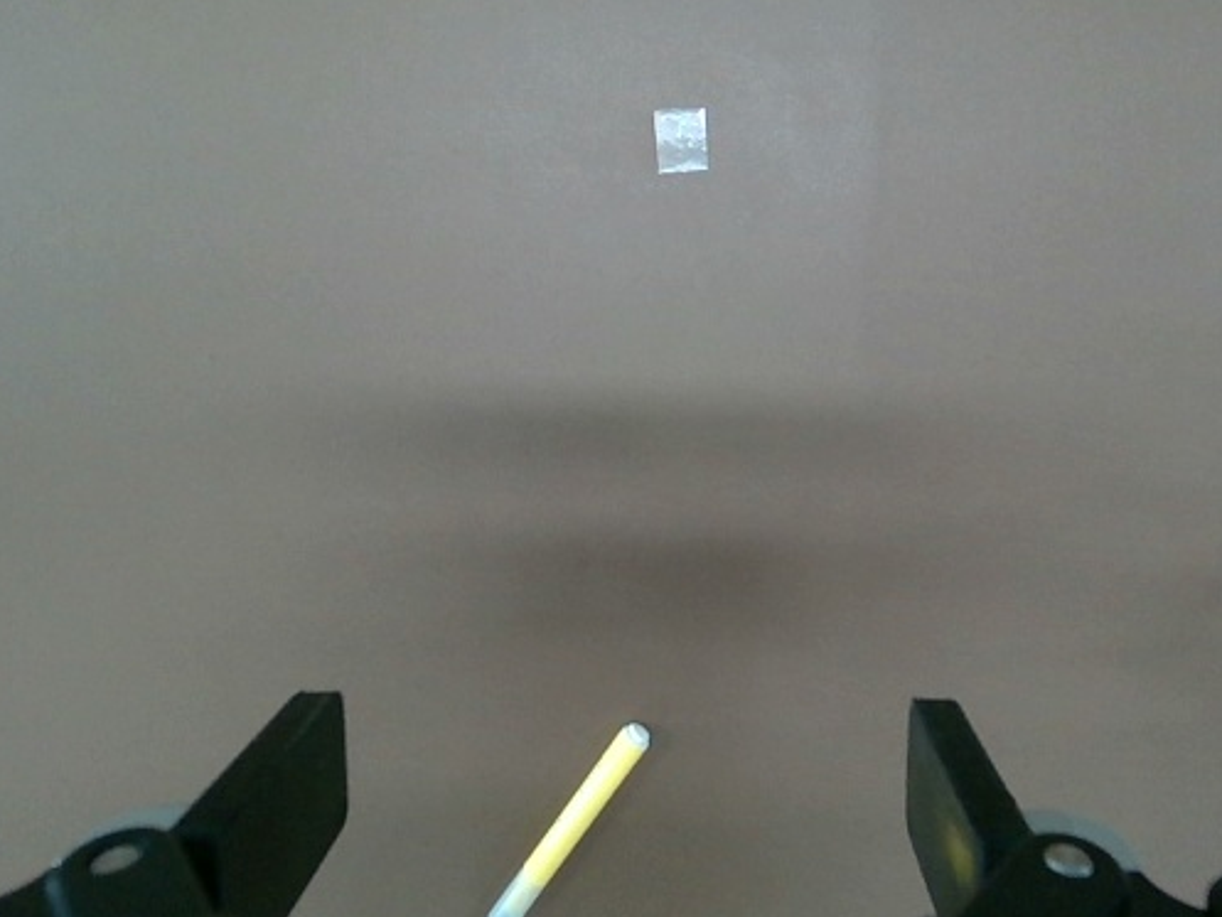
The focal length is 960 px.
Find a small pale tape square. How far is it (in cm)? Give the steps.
Position in the image: (684, 141)
Endpoints: (679, 108), (684, 174)
Size in pixels = sqrt((684 - 679)^2 + (174 - 108)^2) = 66 px
True size: about 3.1 cm
Depth = focal length * true size / size in pixels = 960 * 3.1 / 66 = 45.1 cm
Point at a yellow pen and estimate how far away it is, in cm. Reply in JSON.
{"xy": [566, 827], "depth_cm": 48.3}
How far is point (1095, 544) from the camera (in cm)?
47.9
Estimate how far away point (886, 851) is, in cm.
49.8
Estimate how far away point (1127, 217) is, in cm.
46.1
